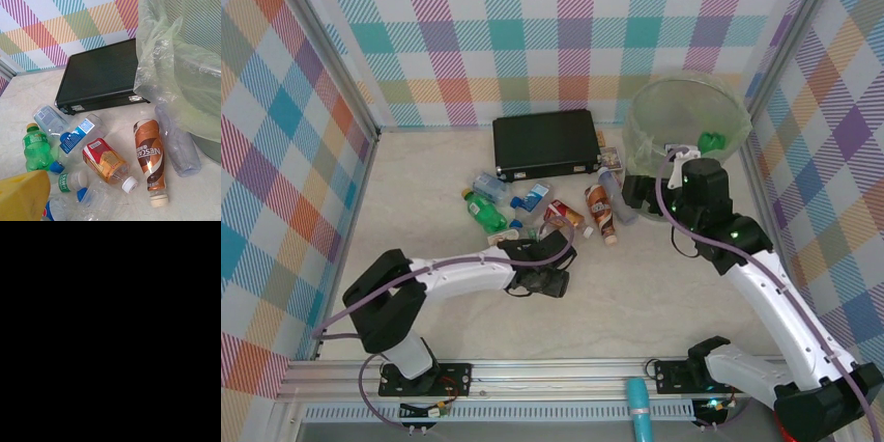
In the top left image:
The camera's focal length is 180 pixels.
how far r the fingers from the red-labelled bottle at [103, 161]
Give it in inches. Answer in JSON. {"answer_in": 11}
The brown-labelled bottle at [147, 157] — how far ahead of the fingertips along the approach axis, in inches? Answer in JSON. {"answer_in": 8}
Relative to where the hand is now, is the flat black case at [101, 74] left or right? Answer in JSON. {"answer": "left"}
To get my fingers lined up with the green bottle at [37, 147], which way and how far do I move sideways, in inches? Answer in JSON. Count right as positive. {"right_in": -10}
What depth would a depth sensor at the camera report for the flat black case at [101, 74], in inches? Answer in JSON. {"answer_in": 19}
